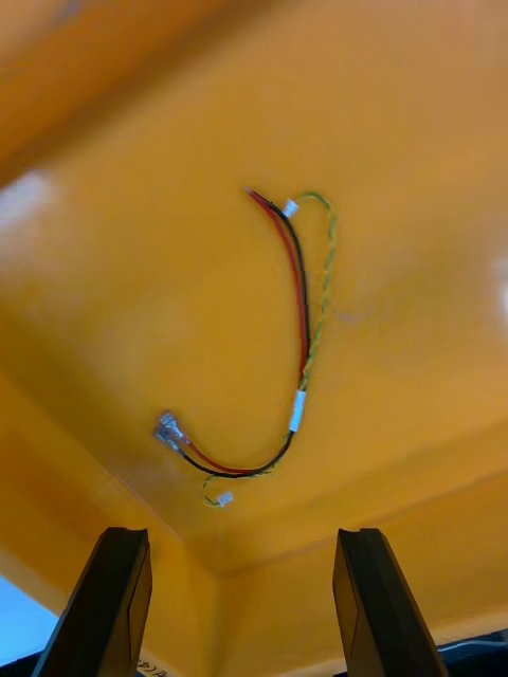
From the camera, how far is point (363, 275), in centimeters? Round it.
18 cm
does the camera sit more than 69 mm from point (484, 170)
Yep
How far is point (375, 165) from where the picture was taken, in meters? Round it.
0.16 m
